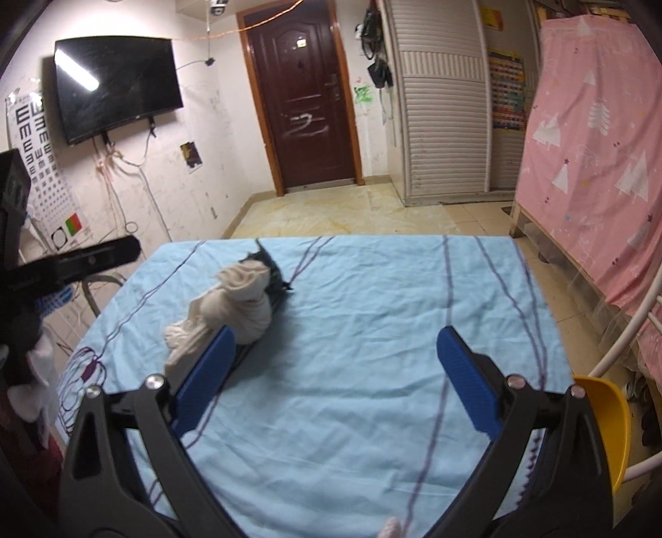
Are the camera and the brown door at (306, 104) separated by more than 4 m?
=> no
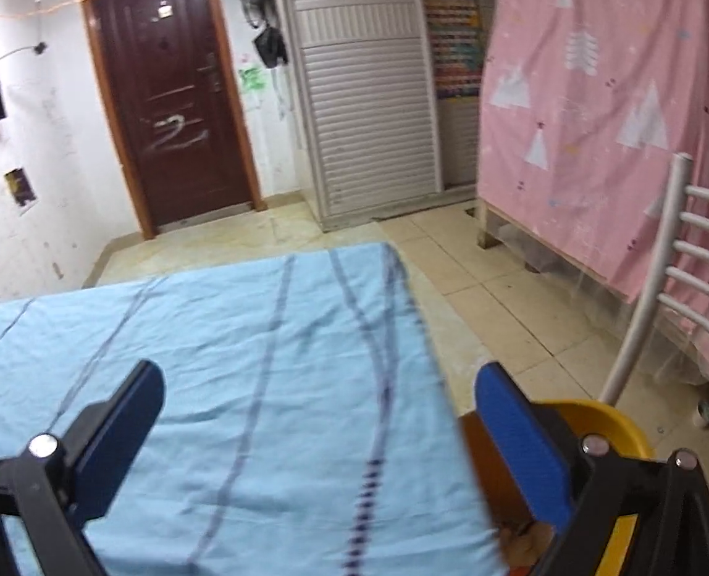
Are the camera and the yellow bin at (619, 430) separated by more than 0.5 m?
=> no
